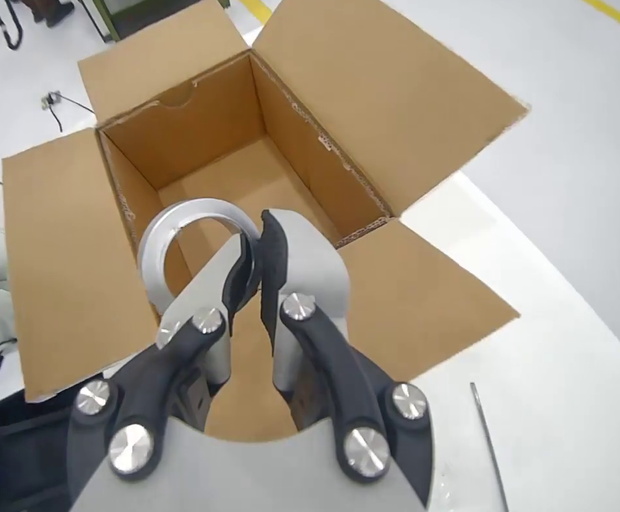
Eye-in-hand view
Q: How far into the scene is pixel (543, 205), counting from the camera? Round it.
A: 118 centimeters.
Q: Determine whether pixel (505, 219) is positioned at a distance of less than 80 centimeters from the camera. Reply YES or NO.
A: YES.
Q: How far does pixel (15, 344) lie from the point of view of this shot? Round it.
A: 64 centimeters.
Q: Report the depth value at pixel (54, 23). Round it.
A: 174 centimeters.
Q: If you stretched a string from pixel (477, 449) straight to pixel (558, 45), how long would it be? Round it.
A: 199 centimeters.
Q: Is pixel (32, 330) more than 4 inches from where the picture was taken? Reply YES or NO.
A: YES.
